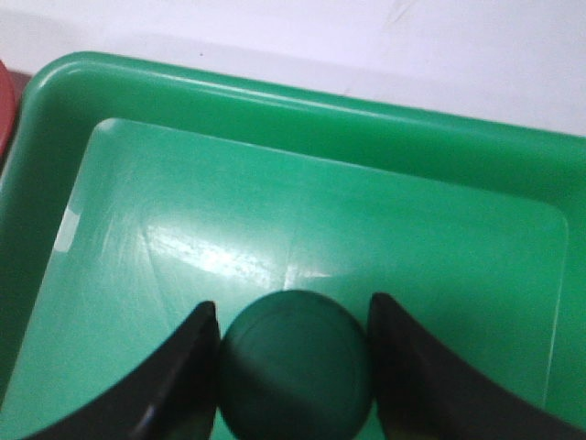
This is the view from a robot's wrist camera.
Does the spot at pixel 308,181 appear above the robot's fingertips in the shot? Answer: Yes.
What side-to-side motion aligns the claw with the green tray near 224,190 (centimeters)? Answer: 3.0 centimeters to the left to line up with the green tray near 224,190.
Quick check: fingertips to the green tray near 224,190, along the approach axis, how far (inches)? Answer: Estimated 3.2 inches.
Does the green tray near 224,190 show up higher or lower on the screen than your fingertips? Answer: The green tray near 224,190 is higher in the photo.
